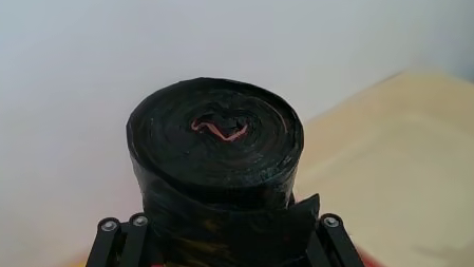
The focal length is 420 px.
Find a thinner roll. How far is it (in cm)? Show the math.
Pixel: (216, 145)
Edges: (143, 197), (296, 163)
Span in pixels = √((296 - 143)² + (197 - 163)²) = 157 px
Physical span ≈ 5.2 cm
Depth = focal length · physical span / span in pixels = 420 · 5.2 / 157 = 13.9 cm
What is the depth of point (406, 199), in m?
0.549
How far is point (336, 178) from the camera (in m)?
0.586
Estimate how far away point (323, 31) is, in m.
0.486
